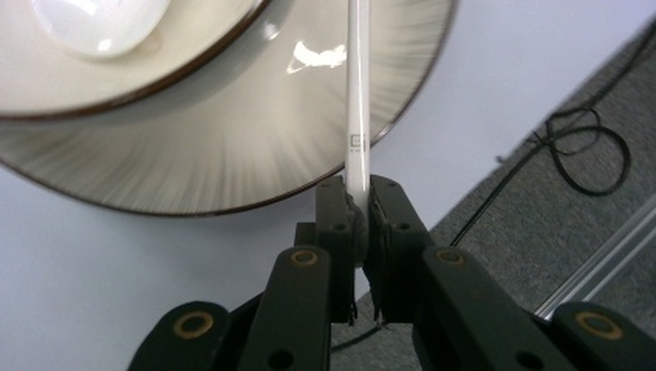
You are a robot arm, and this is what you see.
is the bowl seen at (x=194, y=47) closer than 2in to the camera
no

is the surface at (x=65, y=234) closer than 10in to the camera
yes

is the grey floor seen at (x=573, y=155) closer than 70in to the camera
yes

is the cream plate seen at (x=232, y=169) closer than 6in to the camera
yes

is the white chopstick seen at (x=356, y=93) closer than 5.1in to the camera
yes

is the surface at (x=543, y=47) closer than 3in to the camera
no

